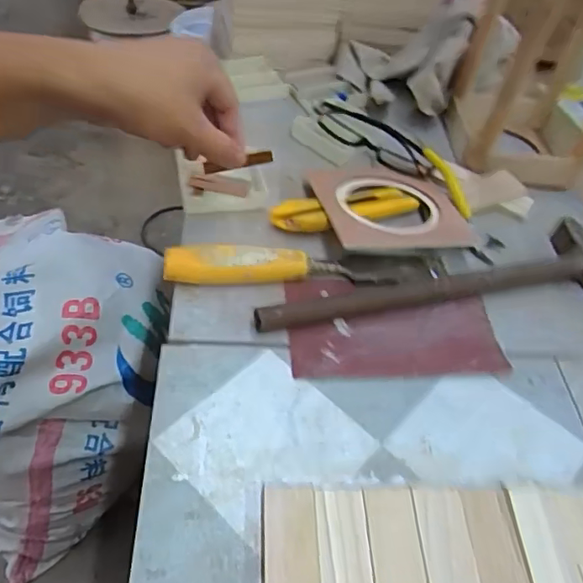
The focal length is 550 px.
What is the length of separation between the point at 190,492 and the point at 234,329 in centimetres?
12.8

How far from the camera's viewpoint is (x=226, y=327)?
1.375 feet

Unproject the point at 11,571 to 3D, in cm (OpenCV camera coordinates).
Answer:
(-48.2, 48.2, 94.4)

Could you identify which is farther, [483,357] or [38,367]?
[38,367]

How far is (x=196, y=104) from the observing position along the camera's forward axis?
1.301 ft

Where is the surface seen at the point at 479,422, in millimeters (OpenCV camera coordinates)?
(132, 92, 385)

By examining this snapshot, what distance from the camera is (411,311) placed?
0.45 metres

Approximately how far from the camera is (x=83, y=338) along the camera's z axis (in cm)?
79.2

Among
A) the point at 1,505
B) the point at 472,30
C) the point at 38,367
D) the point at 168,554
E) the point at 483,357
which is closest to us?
the point at 168,554

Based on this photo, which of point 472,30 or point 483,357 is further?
point 472,30

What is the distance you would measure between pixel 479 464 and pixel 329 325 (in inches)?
5.65

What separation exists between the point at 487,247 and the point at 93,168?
4.841 ft

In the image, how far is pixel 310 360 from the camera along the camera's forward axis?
0.40m

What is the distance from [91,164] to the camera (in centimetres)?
170.6

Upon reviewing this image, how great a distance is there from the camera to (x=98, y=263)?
88.3cm

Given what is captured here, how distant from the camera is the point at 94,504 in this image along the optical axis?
3.011 ft

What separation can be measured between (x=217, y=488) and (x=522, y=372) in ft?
0.80

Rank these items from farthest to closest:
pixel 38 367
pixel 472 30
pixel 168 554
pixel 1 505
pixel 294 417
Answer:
pixel 1 505 → pixel 38 367 → pixel 472 30 → pixel 294 417 → pixel 168 554

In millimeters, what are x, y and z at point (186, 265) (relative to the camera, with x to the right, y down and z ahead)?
(-80, -20, 418)

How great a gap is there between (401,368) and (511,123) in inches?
15.74

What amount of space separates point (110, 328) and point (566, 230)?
622 millimetres

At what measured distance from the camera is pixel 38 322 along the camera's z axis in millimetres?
779

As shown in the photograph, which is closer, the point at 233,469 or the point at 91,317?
the point at 233,469
